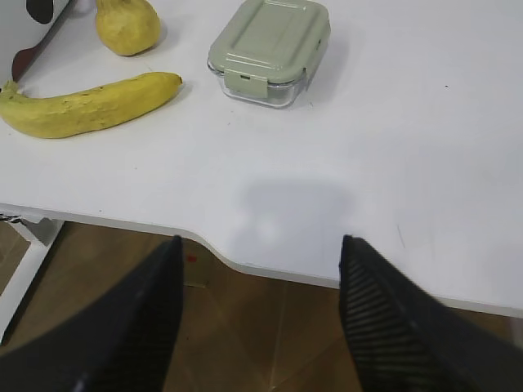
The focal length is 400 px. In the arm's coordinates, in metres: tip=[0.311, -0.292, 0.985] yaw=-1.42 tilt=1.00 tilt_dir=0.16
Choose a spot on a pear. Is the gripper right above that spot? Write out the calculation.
Pear: at (127, 24)
Where the gripper would land: (256, 366)
Offset right in the picture ≈ -0.145 m
Offset up in the picture ≈ 0.358 m
Picture right, in the arm's axes = (cos(yaw), sin(yaw)) = (cos(-1.42), sin(-1.42)) = (0.150, -0.989)
Picture up, in the arm's axes = (-sin(yaw), cos(yaw)) = (0.989, 0.150)
Move = offset right × picture right + offset up × picture up = -0.145 × (0.150, -0.989) + 0.358 × (0.989, 0.150) = (0.332, 0.197) m
New position = tip + move = (0.311, -0.292) + (0.332, 0.197) = (0.643, -0.095) m
Length of the move = √(0.332² + 0.197²) = 0.386 m
Lined up (within 0.02 m)? 0.386 ≥ 0.02, so no
